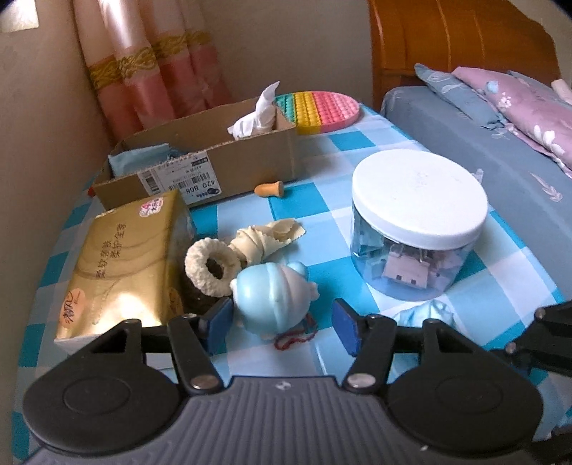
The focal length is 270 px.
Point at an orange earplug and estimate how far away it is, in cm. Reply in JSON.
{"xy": [270, 189], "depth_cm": 27.4}
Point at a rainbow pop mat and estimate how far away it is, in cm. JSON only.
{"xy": [322, 109], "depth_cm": 42.3}
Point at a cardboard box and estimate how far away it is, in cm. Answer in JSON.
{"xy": [200, 168], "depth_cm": 25.1}
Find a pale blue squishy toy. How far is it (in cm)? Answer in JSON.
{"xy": [275, 297], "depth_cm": 14.8}
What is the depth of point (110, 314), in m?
0.13
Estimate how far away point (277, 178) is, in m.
0.29
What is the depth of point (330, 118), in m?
0.39
